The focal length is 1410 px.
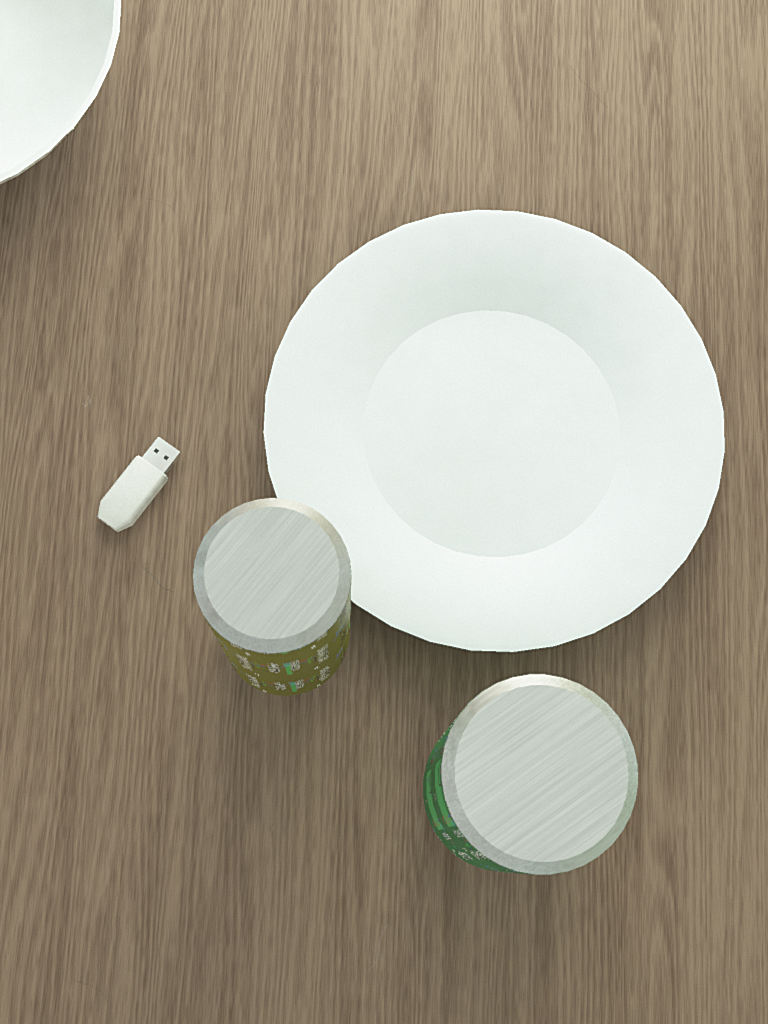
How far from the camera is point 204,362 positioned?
62.8 centimetres

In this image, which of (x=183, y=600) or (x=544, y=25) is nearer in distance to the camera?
(x=183, y=600)

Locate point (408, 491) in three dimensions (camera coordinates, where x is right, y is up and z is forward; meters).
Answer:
(0.011, 0.009, 0.613)

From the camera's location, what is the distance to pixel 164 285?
63.6 cm

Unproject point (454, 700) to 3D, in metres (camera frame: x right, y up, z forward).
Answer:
(0.030, -0.079, 0.596)

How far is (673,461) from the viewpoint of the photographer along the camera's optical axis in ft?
2.004

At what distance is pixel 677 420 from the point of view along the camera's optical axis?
2.018ft

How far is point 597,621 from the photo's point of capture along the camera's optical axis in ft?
1.930

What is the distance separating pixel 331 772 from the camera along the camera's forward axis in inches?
23.11

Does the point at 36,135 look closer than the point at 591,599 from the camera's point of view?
No

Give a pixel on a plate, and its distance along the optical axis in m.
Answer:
(497, 428), 0.621 m

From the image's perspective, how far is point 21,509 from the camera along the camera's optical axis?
61.0cm

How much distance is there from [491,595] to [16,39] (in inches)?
13.42

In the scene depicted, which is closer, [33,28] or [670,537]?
[670,537]

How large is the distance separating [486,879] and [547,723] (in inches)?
5.24

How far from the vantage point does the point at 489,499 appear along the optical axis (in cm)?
61.3

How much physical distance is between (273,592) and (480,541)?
0.161 m

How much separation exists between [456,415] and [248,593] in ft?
0.607
